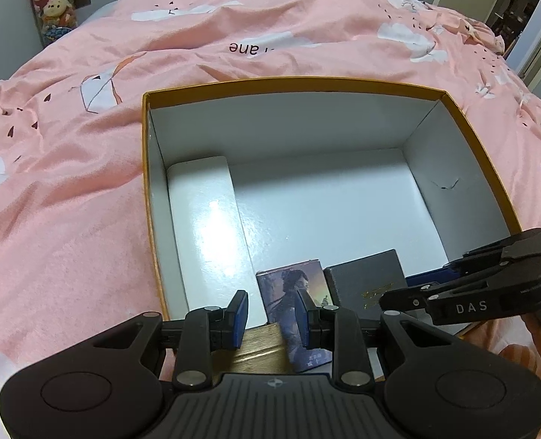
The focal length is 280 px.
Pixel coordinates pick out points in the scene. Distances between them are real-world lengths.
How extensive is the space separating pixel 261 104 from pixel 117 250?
0.529 feet

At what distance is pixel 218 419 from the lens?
0.045m

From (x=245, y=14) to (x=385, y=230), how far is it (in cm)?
42.6

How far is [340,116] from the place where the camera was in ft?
0.859

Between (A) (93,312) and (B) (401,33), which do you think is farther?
(B) (401,33)

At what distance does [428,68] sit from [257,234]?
21.15 inches

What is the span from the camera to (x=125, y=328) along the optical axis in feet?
0.257

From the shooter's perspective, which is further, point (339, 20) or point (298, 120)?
point (339, 20)

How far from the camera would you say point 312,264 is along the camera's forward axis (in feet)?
0.786

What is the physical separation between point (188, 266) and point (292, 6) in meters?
0.498

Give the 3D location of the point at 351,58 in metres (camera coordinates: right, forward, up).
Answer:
(0.127, 0.379, 0.257)

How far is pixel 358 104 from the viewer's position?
0.820 feet

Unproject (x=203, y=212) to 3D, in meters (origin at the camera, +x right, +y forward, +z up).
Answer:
(-0.058, 0.238, 0.006)

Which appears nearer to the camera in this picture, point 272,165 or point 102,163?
point 102,163

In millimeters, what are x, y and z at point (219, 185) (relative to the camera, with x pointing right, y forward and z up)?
(-46, 250, 31)

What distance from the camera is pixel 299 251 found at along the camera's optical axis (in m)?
0.265

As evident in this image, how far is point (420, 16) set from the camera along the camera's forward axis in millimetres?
674

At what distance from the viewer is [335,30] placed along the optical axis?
428 millimetres

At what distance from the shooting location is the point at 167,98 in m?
0.185

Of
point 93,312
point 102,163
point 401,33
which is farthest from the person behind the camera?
point 401,33

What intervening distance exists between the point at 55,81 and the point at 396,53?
60.2 centimetres

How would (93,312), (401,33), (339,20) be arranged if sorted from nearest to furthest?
(93,312) → (339,20) → (401,33)

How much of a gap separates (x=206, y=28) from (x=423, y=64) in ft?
1.472
